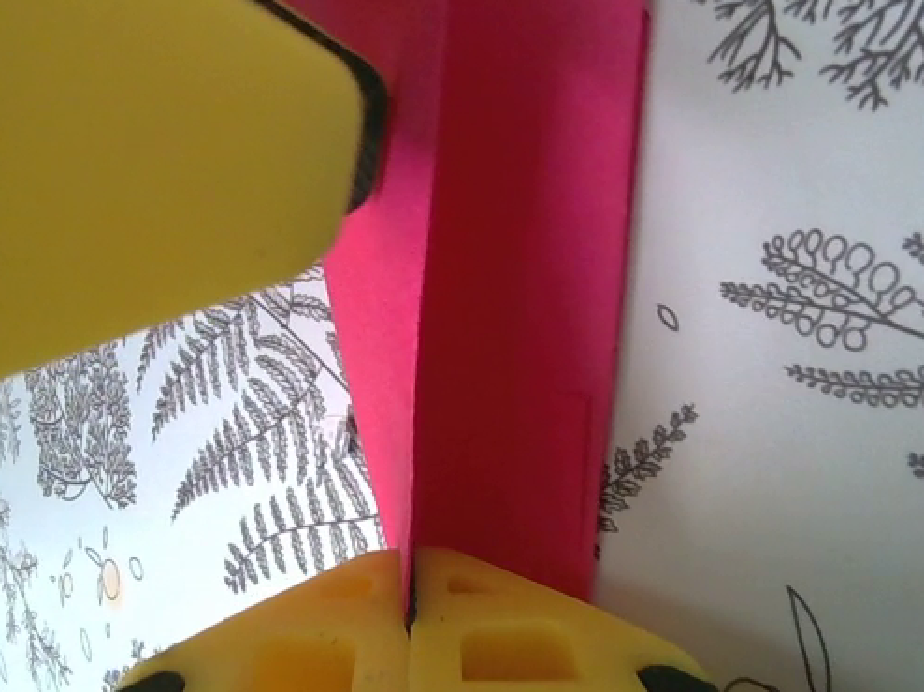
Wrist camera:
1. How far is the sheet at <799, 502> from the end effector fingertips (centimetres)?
~4.7 centimetres.
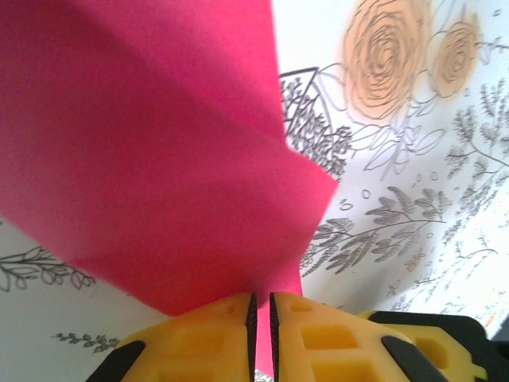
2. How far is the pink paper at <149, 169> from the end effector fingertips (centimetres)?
~5.5 centimetres.
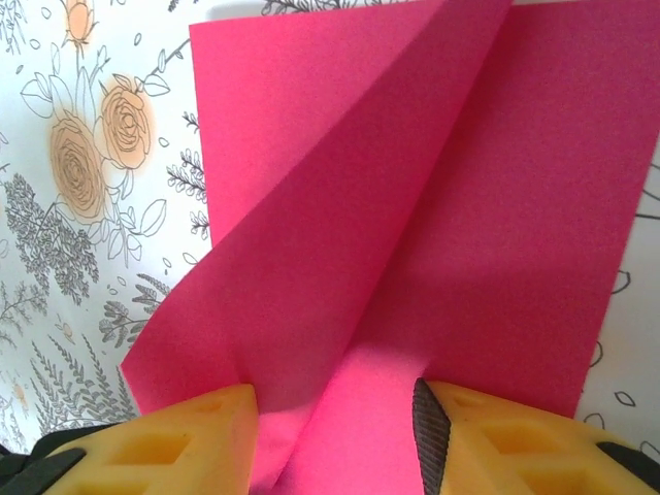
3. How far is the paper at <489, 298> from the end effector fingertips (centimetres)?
~4.2 centimetres.
